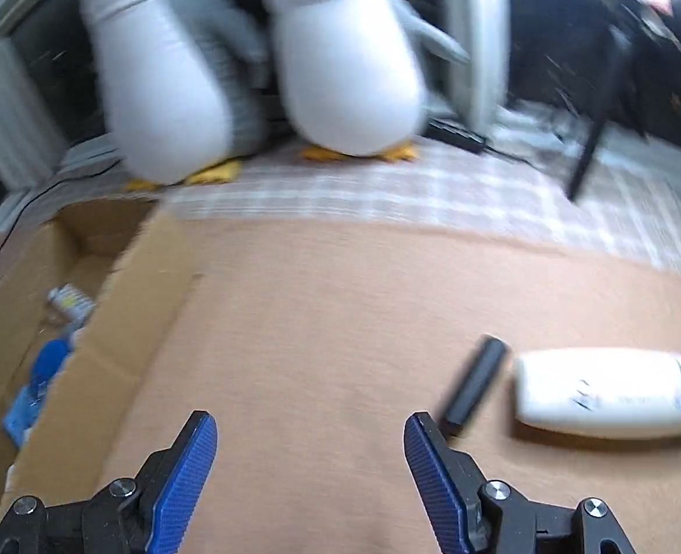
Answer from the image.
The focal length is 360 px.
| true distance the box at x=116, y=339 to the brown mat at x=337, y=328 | 5.0 inches. |
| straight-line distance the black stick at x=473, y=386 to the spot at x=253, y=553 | 5.2 inches. |
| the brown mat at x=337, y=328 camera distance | 8.0 inches. |
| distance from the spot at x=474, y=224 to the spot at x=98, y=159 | 21.9 inches. |
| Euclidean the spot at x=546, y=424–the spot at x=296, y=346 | 5.5 inches. |
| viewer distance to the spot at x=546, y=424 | 5.5 inches. |
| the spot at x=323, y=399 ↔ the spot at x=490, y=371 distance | 3.4 inches. |
